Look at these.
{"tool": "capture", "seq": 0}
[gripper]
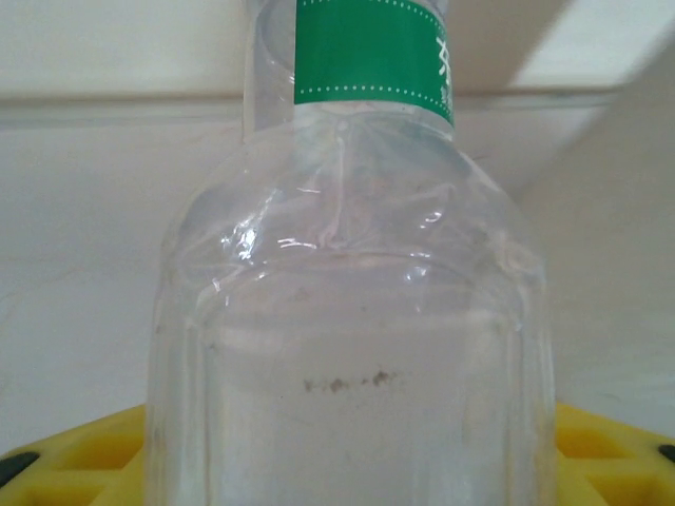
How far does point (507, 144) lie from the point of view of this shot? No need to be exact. 45 centimetres
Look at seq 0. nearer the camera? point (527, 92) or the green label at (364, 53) the green label at (364, 53)
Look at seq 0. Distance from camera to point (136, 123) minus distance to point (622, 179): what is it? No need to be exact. 16 centimetres
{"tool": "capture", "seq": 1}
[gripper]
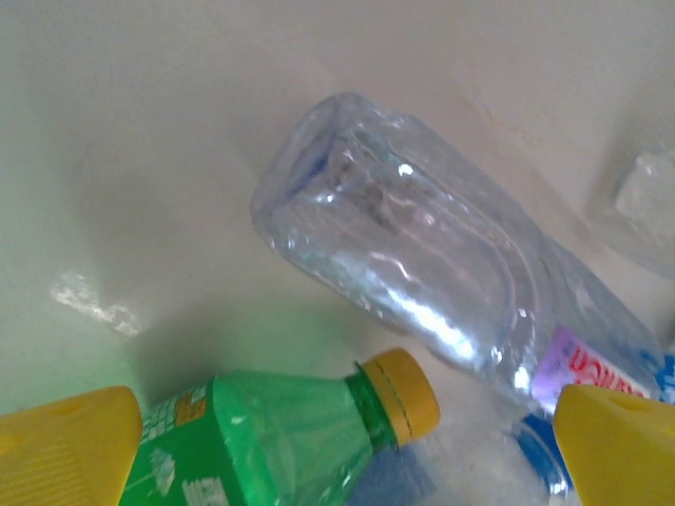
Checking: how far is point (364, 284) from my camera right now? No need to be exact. 11 centimetres
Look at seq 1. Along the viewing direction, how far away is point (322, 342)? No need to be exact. 16 centimetres
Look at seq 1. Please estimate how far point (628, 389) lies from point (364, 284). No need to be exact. 10 centimetres
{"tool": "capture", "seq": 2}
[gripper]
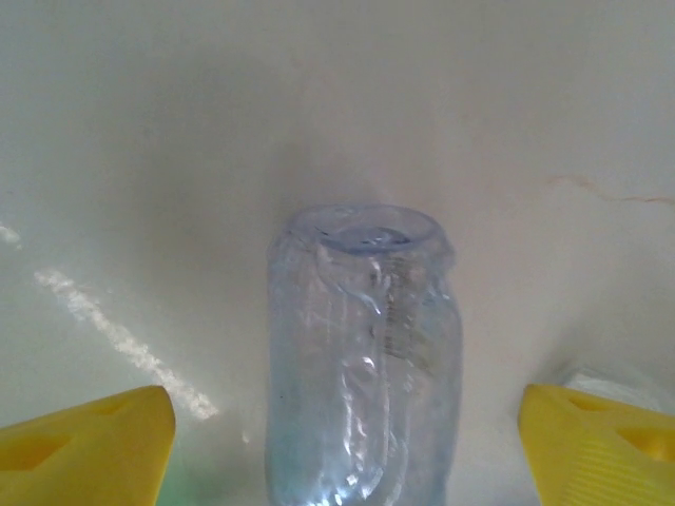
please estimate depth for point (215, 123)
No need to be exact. 11 centimetres
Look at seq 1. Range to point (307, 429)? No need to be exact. 12 centimetres
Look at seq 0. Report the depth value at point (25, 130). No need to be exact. 35 centimetres
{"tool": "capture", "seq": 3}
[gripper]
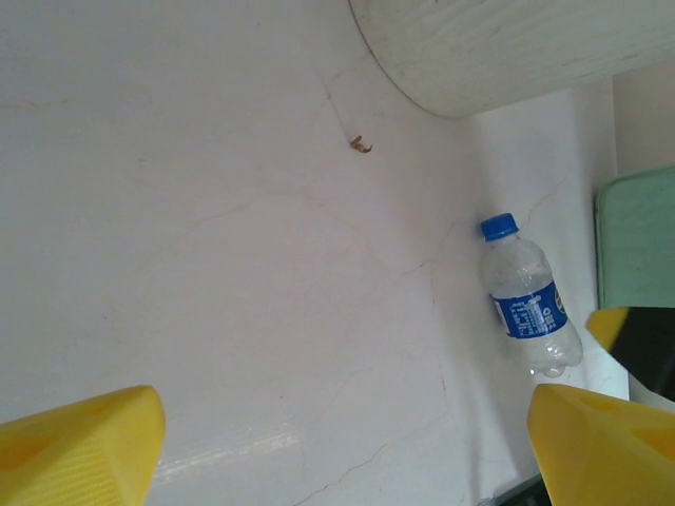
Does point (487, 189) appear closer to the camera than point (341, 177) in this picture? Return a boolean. false
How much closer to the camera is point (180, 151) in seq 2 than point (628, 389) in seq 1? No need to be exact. 3 centimetres
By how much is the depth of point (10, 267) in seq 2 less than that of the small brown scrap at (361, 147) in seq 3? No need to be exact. 21 centimetres
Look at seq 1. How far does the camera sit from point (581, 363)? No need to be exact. 13 centimetres
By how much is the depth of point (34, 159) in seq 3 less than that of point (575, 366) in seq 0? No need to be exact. 7 centimetres
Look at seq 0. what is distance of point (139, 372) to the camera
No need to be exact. 29 centimetres
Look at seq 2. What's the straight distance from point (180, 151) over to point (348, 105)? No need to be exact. 5 centimetres
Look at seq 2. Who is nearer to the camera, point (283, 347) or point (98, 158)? point (98, 158)
